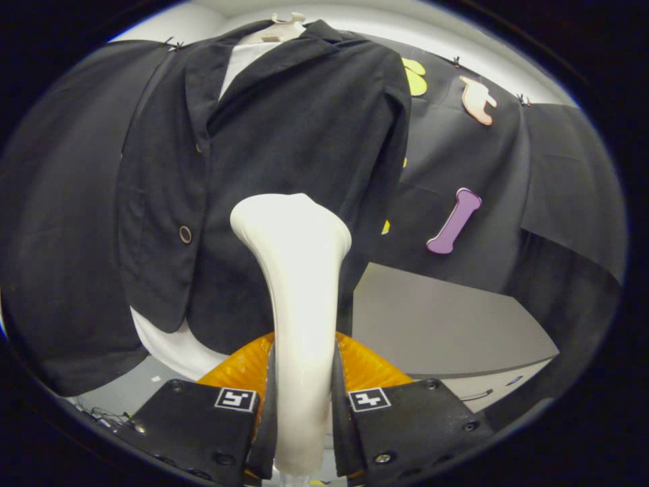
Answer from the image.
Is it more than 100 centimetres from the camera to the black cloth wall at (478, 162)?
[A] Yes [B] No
B
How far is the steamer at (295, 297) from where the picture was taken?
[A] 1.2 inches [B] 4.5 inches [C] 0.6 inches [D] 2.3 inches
B
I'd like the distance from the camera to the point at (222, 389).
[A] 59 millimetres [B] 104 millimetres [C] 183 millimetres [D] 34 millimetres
A
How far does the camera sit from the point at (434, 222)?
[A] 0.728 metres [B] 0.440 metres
A
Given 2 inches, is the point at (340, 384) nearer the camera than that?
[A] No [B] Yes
A
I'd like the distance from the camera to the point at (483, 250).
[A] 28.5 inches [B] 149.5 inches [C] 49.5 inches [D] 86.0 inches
A
